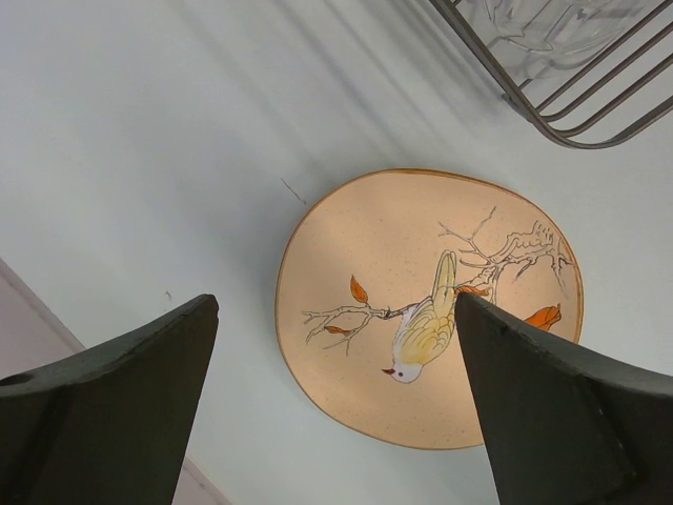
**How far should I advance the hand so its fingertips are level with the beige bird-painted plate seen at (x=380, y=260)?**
The beige bird-painted plate seen at (x=380, y=260) is 9.2 centimeters ahead.

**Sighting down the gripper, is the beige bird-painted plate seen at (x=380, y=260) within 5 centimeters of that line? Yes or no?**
no

